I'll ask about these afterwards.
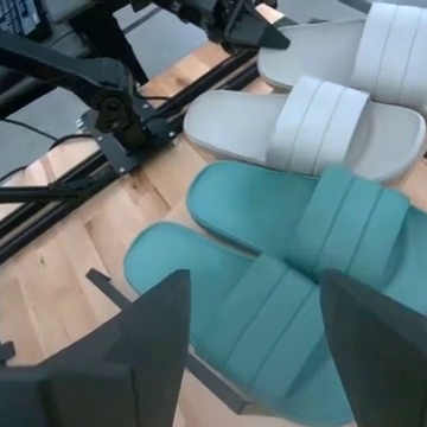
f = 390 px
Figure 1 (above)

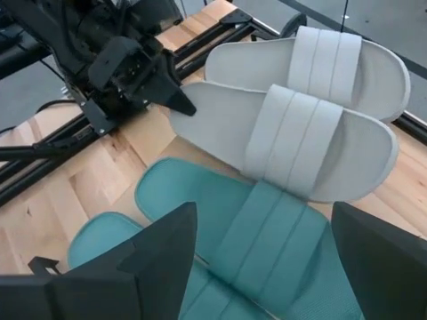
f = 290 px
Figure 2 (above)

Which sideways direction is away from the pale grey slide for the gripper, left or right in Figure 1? left
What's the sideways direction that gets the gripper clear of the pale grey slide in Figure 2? left
